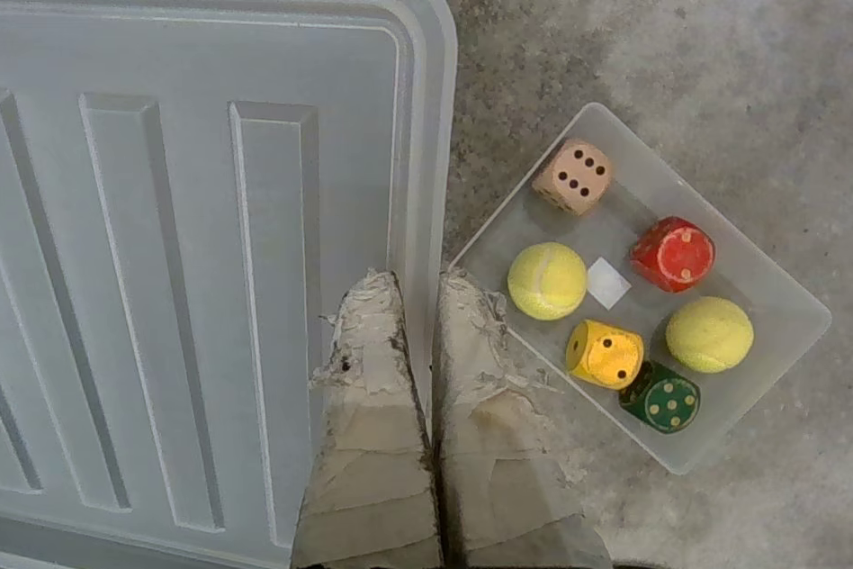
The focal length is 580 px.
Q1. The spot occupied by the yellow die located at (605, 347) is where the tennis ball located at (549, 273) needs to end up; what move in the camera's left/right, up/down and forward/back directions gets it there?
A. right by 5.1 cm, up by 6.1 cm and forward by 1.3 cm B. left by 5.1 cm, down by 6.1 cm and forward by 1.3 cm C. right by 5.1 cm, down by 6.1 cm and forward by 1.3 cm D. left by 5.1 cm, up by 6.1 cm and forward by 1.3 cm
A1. C

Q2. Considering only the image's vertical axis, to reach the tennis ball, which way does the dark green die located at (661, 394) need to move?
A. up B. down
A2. A

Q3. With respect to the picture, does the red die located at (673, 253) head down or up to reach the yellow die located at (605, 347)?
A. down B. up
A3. A

